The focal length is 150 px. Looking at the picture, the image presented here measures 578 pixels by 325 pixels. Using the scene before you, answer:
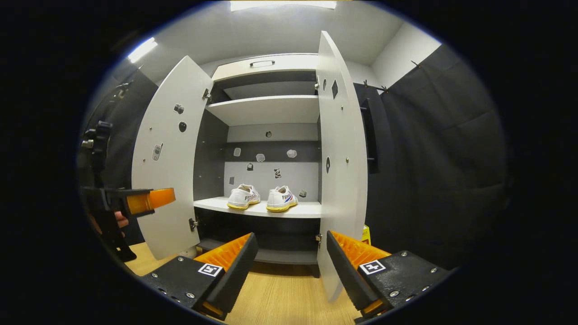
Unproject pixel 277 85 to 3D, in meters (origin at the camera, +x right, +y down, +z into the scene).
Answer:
(-0.063, -0.456, 0.616)

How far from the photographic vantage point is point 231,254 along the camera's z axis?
0.10 metres

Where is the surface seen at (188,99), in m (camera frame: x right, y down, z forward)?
(-0.373, -0.279, 0.377)

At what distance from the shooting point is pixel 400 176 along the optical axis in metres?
0.88

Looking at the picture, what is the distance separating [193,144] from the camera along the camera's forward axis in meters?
0.46

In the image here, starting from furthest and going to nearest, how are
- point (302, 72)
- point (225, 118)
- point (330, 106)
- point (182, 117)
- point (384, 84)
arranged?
point (384, 84), point (225, 118), point (302, 72), point (182, 117), point (330, 106)

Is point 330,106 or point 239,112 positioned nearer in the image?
point 330,106

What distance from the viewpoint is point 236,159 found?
2.420 feet

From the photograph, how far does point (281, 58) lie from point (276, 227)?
0.91 metres

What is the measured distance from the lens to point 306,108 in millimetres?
582

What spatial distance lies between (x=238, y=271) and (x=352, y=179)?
0.17 meters

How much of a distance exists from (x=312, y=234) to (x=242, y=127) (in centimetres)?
72.2

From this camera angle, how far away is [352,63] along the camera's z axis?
4.928 feet

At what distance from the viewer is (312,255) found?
1.273ft

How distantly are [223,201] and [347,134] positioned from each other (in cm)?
56.6

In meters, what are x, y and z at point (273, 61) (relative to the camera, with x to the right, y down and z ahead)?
(-0.074, -0.540, 0.491)

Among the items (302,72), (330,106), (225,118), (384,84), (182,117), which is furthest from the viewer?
(384,84)

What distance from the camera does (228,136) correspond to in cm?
75.4

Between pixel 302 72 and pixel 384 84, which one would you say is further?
pixel 384 84

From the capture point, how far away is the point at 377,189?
87.5 centimetres

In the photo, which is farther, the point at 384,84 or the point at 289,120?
the point at 384,84

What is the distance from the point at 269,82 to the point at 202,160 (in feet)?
1.67

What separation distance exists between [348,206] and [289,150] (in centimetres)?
57.1
